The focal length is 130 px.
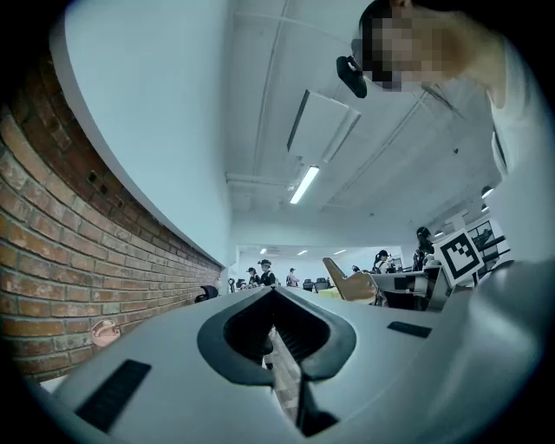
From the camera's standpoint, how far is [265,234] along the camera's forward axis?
3.81 m

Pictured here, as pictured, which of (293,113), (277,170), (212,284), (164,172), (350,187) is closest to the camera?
(164,172)

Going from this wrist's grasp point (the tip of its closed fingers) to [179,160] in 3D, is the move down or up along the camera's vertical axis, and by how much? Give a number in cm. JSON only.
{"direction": "up", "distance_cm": 45.1}

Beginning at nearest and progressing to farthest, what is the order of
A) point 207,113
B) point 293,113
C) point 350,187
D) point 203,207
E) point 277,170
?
point 207,113 → point 203,207 → point 293,113 → point 277,170 → point 350,187

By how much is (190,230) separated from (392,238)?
651.8cm

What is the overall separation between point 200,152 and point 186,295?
144.5cm

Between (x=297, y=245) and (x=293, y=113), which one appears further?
(x=297, y=245)

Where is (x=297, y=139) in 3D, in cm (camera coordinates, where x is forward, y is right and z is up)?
(156.9, 29.6, 112.4)

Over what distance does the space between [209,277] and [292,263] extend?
3770 millimetres

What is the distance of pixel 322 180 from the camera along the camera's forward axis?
3123 mm

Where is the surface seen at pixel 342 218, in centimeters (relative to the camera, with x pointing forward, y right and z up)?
(457.9, 247.9, 13.8)

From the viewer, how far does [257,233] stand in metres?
3.76

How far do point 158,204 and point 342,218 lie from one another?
200.53 inches

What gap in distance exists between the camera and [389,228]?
4.52 m

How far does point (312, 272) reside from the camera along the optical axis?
5.23 metres

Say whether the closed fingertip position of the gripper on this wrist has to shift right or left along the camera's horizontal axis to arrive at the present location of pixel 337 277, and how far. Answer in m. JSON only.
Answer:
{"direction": "right", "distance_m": 0.109}

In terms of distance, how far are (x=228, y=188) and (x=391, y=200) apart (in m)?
5.24

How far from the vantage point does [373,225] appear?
4.54 meters

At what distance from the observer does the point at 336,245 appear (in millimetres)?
4175

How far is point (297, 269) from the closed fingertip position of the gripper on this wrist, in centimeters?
550.5

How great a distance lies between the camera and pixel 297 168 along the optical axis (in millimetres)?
2651

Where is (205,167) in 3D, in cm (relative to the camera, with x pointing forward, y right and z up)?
(115.6, -70.4, 54.8)

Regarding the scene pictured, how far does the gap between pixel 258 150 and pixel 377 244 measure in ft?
16.93

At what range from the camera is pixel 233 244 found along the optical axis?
11.420 ft

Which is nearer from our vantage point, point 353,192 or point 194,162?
point 194,162

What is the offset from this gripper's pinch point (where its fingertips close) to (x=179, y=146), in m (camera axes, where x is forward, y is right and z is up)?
(0.537, -0.613, 0.538)

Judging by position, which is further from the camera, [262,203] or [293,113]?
[262,203]
